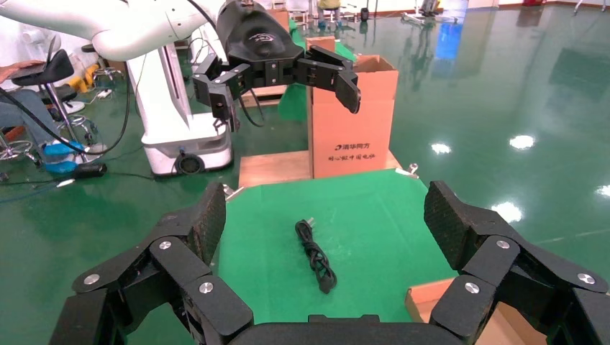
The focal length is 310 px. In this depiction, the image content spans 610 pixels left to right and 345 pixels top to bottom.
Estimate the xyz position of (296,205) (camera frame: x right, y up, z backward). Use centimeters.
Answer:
(-3.0, -8.3, -86.3)

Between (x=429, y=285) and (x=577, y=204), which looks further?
(x=577, y=204)

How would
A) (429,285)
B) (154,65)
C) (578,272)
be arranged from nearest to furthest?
(578,272)
(429,285)
(154,65)

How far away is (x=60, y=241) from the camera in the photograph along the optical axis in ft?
5.842

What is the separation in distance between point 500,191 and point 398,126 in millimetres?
924

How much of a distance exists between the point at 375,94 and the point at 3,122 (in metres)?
2.683

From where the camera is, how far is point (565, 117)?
8.062ft

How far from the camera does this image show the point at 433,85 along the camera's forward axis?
3.071 meters

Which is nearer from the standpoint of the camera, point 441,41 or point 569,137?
point 569,137

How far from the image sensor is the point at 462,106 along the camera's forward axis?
8.831 feet

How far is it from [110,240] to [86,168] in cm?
82.7

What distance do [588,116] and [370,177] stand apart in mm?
2569

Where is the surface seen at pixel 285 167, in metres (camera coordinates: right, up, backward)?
(-0.153, 0.063, -2.293)

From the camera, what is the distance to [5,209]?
2.025m

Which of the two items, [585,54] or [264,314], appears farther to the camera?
[585,54]

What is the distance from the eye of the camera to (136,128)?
296.1 centimetres

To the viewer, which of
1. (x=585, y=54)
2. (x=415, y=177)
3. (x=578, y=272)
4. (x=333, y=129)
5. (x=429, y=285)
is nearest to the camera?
(x=578, y=272)

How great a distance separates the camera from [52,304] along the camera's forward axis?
144.3 cm

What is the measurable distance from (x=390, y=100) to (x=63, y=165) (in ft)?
7.605

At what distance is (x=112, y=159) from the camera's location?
8.244 ft

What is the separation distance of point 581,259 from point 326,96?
1326 mm

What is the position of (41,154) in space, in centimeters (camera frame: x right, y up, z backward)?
(-188.2, 15.3, -220.1)

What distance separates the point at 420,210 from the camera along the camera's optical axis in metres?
0.828
